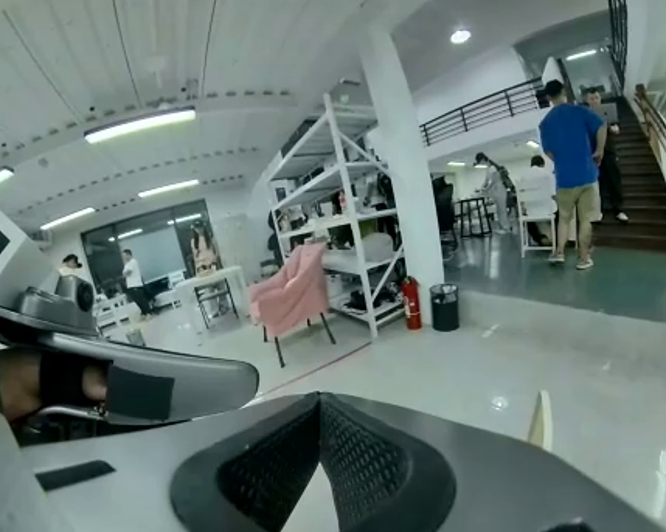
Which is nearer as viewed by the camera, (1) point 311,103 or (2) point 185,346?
(2) point 185,346

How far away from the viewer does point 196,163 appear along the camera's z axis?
13.337 feet

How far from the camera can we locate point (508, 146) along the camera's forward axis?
574.8 cm

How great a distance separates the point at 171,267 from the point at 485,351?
6.224 metres

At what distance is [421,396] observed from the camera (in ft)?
3.712

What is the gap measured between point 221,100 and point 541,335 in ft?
12.418

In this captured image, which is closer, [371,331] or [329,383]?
[329,383]

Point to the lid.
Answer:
(541, 422)

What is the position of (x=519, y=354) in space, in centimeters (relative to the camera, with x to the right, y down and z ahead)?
(118.9, 54.1, 120.7)

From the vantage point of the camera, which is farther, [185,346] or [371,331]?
[185,346]

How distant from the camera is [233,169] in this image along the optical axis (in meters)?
5.023

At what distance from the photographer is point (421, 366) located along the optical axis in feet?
4.544

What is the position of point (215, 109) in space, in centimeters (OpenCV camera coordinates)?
(-135.3, -185.5, 229.8)

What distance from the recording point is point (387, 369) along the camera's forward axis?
143.8cm

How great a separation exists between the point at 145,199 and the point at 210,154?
2.465 meters

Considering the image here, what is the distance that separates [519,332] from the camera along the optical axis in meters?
1.362

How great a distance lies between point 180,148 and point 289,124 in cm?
186.0

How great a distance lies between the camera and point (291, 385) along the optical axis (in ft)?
4.767
